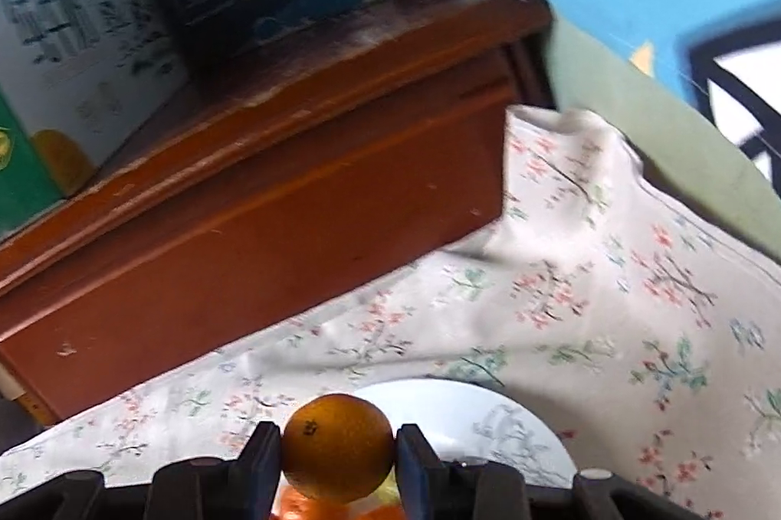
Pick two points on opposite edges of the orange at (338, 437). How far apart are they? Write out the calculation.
Physical size ≈ 2.8 cm
Opposite edges: (331, 501), (344, 395)
Size in pixels = √((344 − 331)² + (501 − 395)²) = 107 px
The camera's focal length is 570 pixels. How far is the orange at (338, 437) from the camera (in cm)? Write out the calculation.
Distance from the camera = focal length × physical size ÷ size in pixels = 570 × 2.8 ÷ 107 = 14.9 cm
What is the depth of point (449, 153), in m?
0.348
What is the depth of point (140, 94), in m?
0.460
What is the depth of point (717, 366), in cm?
21.8
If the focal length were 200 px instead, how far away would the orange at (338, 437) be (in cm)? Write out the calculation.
Distance from the camera = focal length × physical size ÷ size in pixels = 200 × 2.8 ÷ 107 = 5.2 cm
